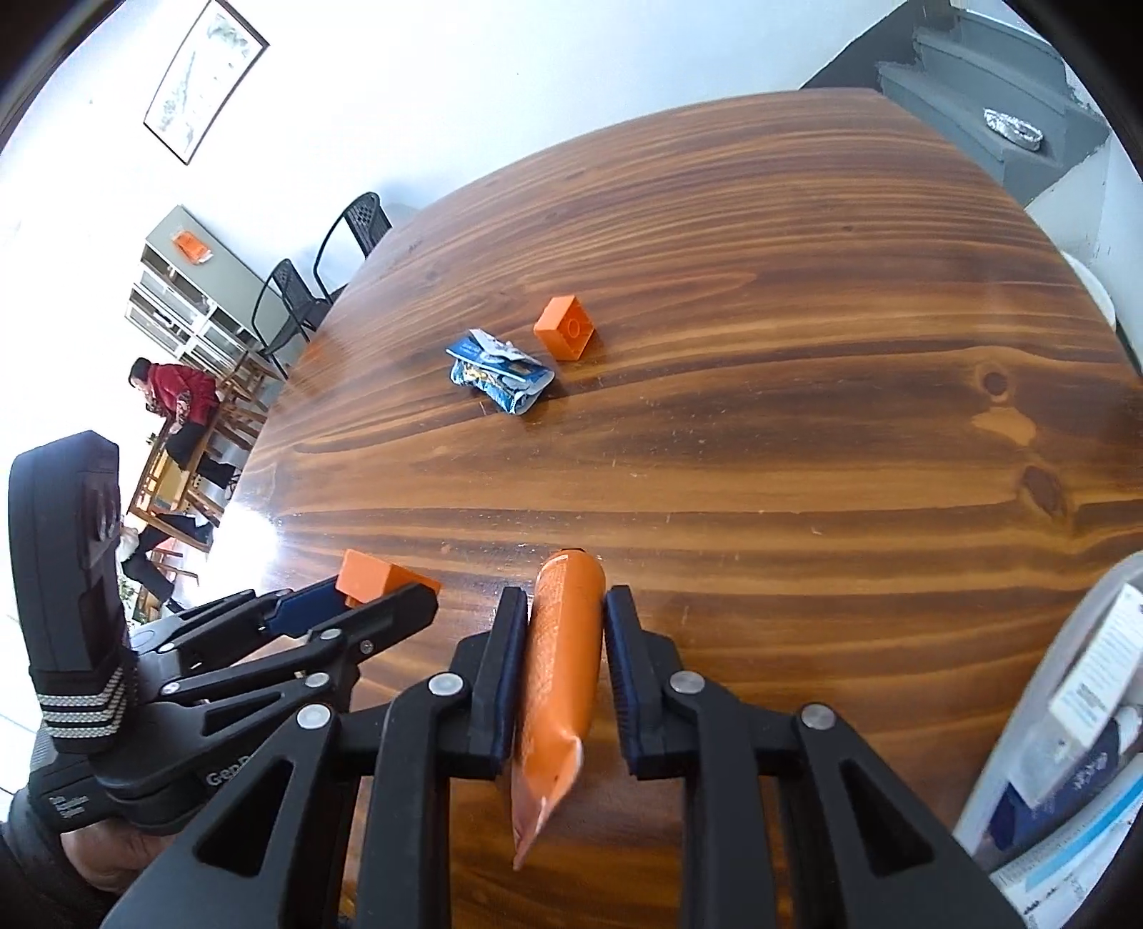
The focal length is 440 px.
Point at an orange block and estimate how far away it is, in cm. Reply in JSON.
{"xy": [565, 330], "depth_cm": 26.2}
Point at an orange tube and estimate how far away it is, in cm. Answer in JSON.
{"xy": [565, 630], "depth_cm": 10.2}
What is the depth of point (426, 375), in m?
0.362
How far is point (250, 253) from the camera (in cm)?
213.6
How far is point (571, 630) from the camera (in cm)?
10.2
